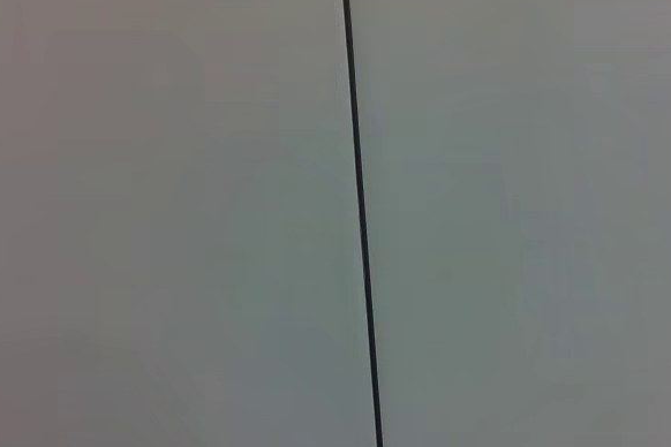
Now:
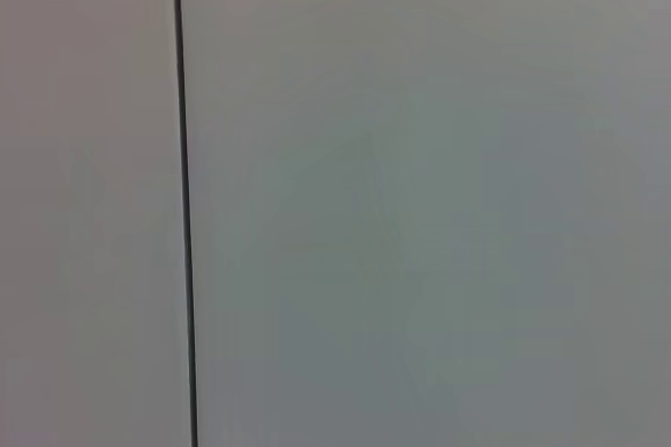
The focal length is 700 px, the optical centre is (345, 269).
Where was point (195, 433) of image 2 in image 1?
[377, 405]
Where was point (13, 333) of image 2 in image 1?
[207, 312]
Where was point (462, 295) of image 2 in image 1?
[648, 257]
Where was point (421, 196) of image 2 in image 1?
[598, 157]
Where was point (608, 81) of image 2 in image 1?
out of view
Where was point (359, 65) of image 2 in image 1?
[527, 30]
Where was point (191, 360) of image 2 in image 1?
[370, 333]
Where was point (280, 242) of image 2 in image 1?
[453, 214]
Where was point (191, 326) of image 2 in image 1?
[369, 301]
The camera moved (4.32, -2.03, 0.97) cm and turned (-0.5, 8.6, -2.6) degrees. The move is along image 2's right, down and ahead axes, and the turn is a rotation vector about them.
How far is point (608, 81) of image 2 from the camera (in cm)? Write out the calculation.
Match in image 1: out of view, so can't triangulate
Estimated depth ≈ 42.9 cm
